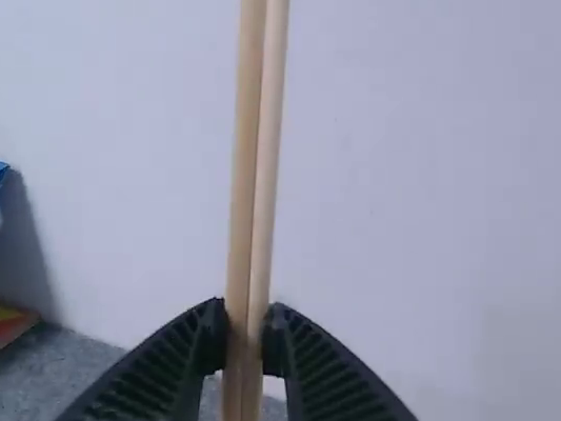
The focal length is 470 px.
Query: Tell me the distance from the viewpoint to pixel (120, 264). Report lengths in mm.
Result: 453 millimetres.
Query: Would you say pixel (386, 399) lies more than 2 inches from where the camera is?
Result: Yep.
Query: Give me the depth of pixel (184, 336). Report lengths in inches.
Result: 4.4 inches.
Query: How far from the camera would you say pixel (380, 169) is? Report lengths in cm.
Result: 30.9 centimetres.
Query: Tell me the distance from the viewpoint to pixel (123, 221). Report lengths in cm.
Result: 42.6 centimetres.
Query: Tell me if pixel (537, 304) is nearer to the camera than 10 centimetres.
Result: Nope.
